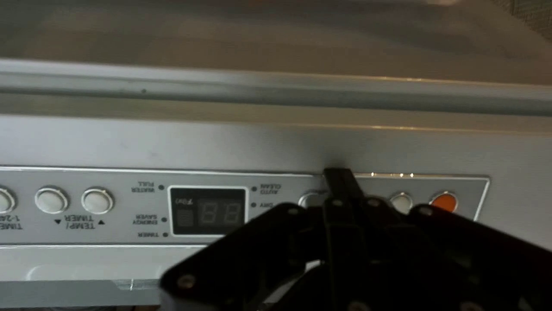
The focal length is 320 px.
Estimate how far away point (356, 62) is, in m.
0.174
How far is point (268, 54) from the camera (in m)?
0.171
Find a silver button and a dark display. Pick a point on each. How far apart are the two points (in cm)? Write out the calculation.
Silver button: at (96, 200), depth: about 16.4 cm
Dark display: at (208, 210), depth: about 17.4 cm
Gap in the image plane: about 5.6 cm
Depth gap = 17.4 - 16.4 = 1.0 cm
Straight-line distance = sqrt(gap in the image plane^2 + depth gap^2) = sqrt(5.6^2 + 1.0^2) = 5.7 cm
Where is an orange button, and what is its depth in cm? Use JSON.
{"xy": [445, 200], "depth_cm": 18.3}
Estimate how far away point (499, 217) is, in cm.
19.3
